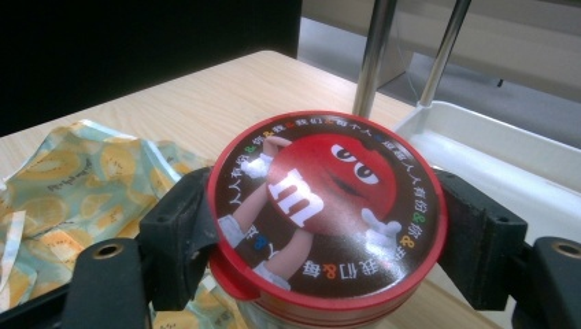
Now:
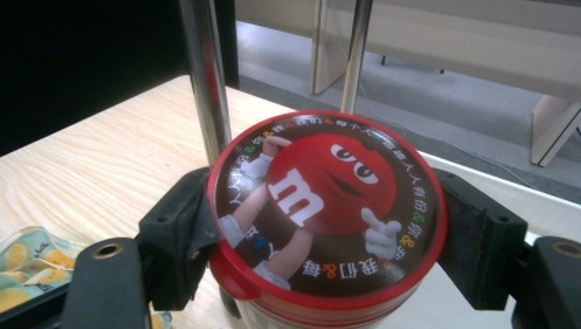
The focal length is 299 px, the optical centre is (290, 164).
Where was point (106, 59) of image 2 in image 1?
[184, 36]
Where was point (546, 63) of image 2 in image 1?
out of view
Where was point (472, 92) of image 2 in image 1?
[530, 108]
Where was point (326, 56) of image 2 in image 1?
[381, 57]
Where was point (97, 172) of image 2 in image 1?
[200, 116]
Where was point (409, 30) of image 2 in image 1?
[471, 37]
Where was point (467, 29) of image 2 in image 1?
[537, 39]
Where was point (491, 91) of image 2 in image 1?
[553, 109]
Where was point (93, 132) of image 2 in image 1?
[193, 86]
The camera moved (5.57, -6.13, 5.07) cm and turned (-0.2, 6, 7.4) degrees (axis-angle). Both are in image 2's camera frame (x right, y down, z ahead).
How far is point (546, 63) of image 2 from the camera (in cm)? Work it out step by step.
Match in image 1: out of view, so can't triangulate
Depth ≈ 122.0 cm
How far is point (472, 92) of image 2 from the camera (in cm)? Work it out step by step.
Match in image 1: (530, 108)
Lens distortion: small
With the camera's turn undone = (530, 108) rotated by (0.2, -6, -7.4) degrees = (474, 85)
Disparity in y = 85 - 92 = -7 px, too small to triangulate
Depth ≈ 193.6 cm
